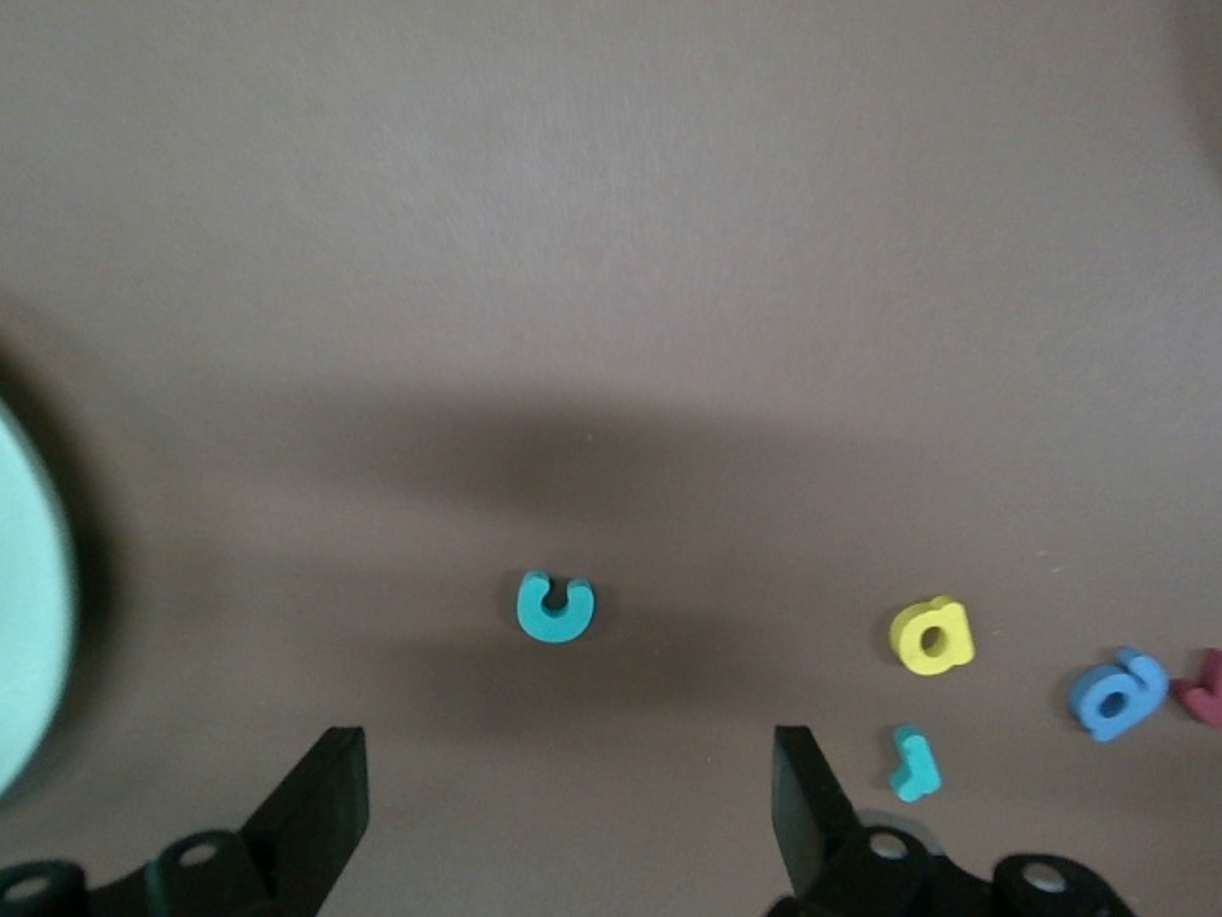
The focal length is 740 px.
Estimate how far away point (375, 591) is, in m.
0.238
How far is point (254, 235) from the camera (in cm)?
21.4
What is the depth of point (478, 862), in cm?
26.1
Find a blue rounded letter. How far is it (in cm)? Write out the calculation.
Pixel: (1119, 692)
Edge pixels: (1077, 721), (1159, 665)
Size in pixels = sqrt((1159 - 1077)^2 + (721 - 665)^2) = 99 px
True size: about 3.5 cm
Depth = focal length * true size / size in pixels = 740 * 3.5 / 99 = 26.2 cm
